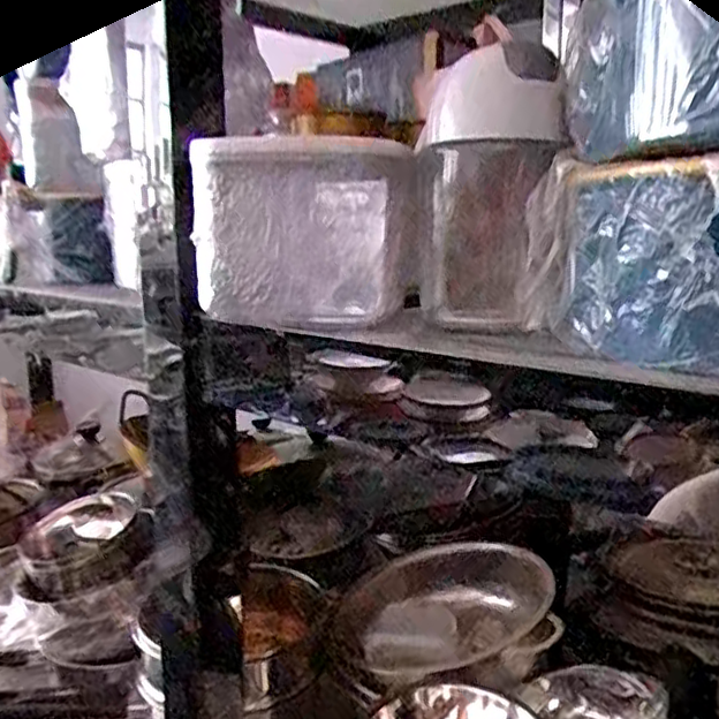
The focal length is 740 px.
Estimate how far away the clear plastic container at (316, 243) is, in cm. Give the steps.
Edge pixels: (190, 236), (417, 236)
True size ~ 11.7 cm
Size in pixels = 417 - 190 = 227 px
Distance from the camera = focal length * true size / size in pixels = 740 * 11.7 / 227 = 38.1 cm
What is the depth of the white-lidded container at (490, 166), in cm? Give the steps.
Edge pixels: (496, 42), (494, 330)
True size ~ 13.4 cm
Size in pixels = sqrt((496 - 494)**2 + (330 - 42)**2) = 288 px
Distance from the camera = focal length * true size / size in pixels = 740 * 13.4 / 288 = 34.4 cm
